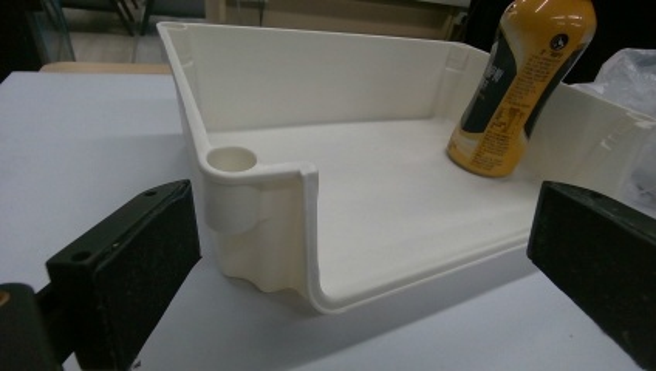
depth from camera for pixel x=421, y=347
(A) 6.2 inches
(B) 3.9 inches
A
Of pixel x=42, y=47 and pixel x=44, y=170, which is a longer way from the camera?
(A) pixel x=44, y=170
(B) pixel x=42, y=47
B
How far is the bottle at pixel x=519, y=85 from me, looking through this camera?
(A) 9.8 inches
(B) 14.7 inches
A
